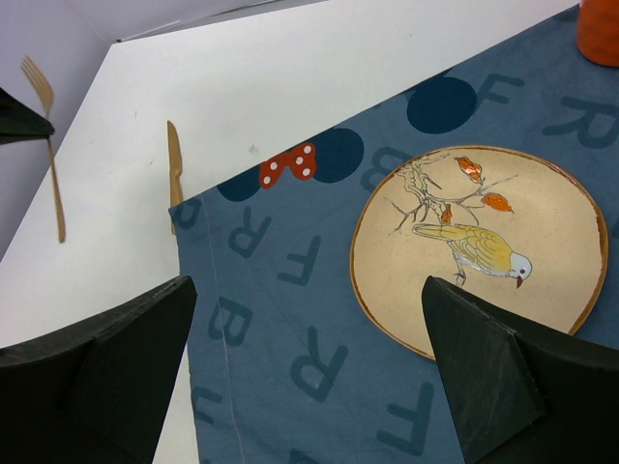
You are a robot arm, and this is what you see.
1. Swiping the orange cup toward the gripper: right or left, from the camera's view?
left
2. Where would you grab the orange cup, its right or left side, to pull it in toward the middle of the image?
left
